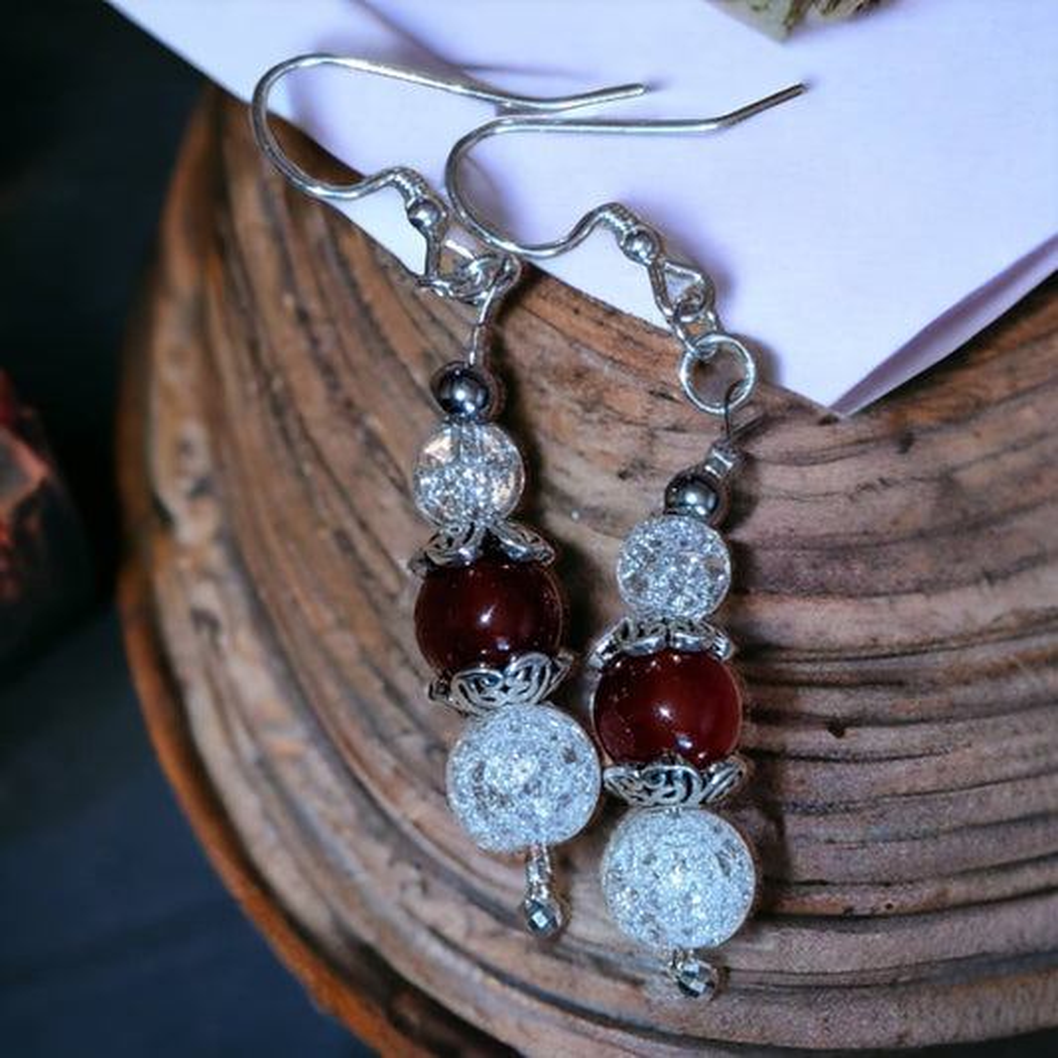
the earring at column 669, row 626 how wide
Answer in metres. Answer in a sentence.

Width-wise, the earring at column 669, row 626 comes in at 0.008 metres.

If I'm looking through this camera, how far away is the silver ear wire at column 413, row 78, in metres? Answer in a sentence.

The range from the camera to the silver ear wire at column 413, row 78 is 0.160 metres.

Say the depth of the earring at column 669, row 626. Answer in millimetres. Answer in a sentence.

Relative to the camera, the earring at column 669, row 626 sits at a depth of 144 millimetres.

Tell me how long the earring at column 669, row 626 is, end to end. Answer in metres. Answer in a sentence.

The real-world length of the earring at column 669, row 626 comes to approximately 0.055 metres.

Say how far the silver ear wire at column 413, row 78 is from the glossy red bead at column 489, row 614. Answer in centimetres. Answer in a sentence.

The distance from the silver ear wire at column 413, row 78 to the glossy red bead at column 489, row 614 is 4.1 centimetres.

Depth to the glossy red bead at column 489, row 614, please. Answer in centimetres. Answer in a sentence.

Along the camera's viewing axis, the glossy red bead at column 489, row 614 is 14.5 centimetres out.

